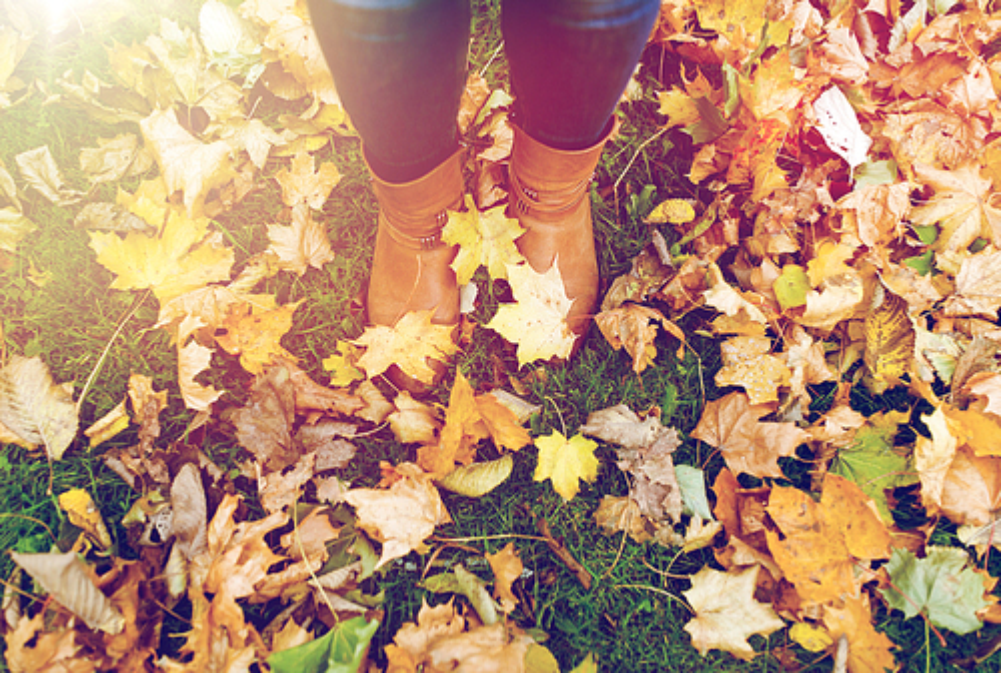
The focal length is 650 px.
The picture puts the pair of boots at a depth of 0.649 m.
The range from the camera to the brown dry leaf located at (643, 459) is 0.648 m.
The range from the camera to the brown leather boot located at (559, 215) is 0.659 m.
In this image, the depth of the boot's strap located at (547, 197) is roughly 0.634 m.
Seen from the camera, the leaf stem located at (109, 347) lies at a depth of 0.679 m.
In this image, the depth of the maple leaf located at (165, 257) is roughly 0.662 m.
